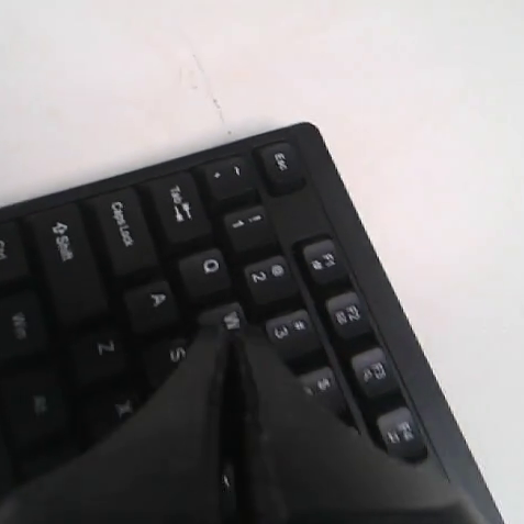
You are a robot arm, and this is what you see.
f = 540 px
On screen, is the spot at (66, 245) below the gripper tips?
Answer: No.
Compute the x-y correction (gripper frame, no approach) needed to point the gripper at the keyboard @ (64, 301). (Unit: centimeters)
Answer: To line the gripper up with the keyboard, it should move 4.8 centimetres to the left and 0.0 centimetres up.
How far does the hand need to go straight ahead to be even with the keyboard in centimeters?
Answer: Counting only the direction the gripper points, the keyboard is ahead of the jaw tips by 4.5 centimetres.
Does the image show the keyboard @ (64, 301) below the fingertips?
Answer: No.
